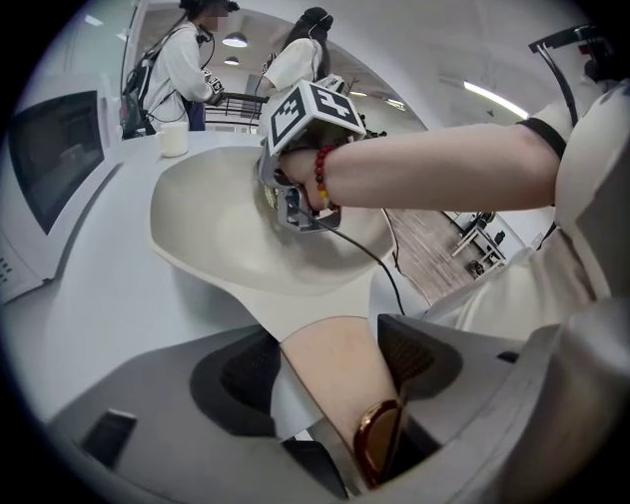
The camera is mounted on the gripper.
### Which object lies further away from the lens, the spot at x=218, y=292 or the spot at x=332, y=123?
The spot at x=218, y=292

### Which has the lower depth value, the spot at x=221, y=327 or the spot at x=361, y=176?
The spot at x=361, y=176

### So how much further back is the spot at x=221, y=140 than the spot at x=293, y=206, then?
~29.4cm

### Compute the depth of the spot at x=339, y=180 in camera coordinates.
~13.2cm

### Give an estimate of the distance between the spot at x=221, y=327 and the spot at x=221, y=140.
~68.1cm

### I want to know how far the spot at x=361, y=176 is from the spot at x=339, y=180.
~2.2cm

